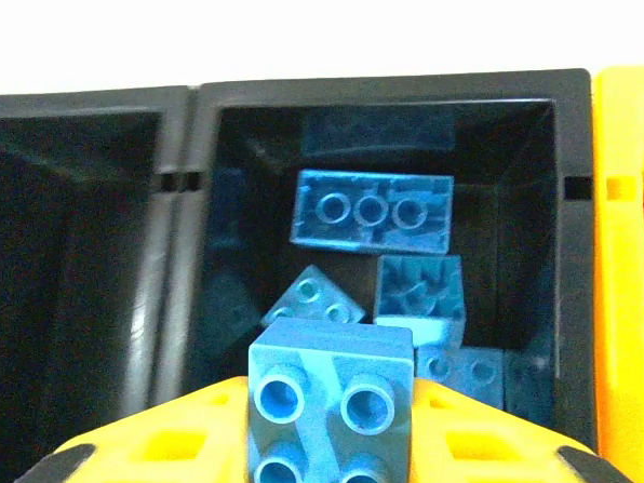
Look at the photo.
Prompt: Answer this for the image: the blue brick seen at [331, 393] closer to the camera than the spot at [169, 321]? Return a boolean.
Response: True

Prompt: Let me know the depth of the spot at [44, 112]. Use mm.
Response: 154 millimeters

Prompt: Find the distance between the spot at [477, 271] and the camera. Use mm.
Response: 184 millimeters

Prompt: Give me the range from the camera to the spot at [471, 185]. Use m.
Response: 0.188 meters

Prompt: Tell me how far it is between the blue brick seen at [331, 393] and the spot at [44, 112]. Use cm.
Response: 15.0 centimeters

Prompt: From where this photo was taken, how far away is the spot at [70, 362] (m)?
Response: 0.217 meters

